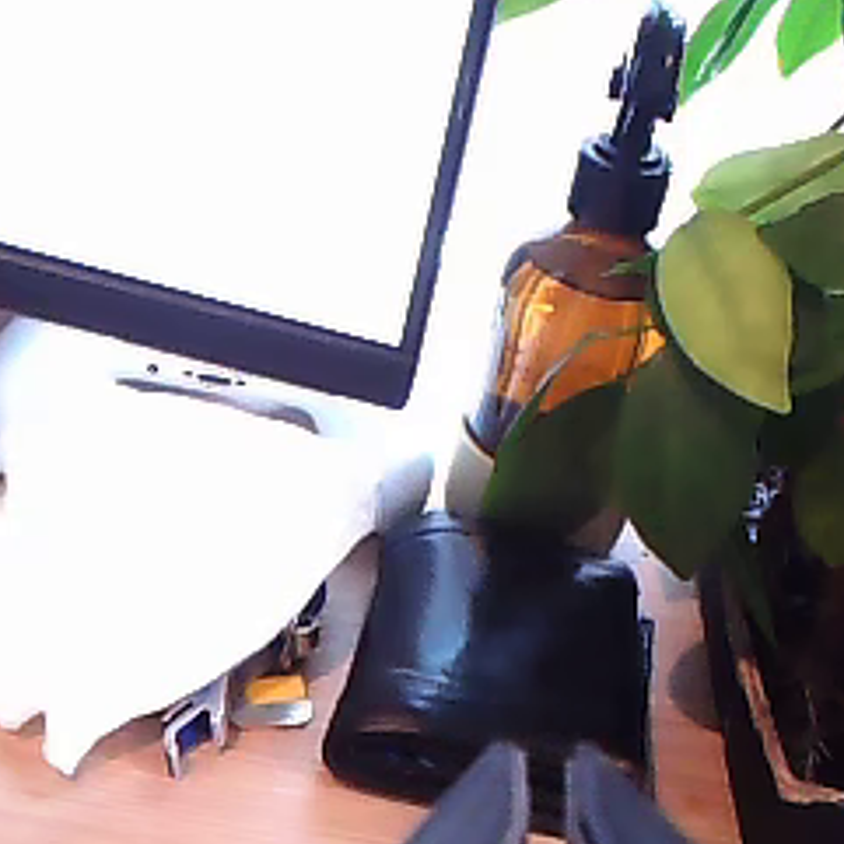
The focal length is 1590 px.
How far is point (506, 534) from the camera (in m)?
0.538
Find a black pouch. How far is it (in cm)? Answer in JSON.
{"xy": [502, 635], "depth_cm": 49.4}
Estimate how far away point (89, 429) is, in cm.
48.0
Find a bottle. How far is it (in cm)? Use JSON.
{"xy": [579, 330], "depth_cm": 50.9}
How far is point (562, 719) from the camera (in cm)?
46.9
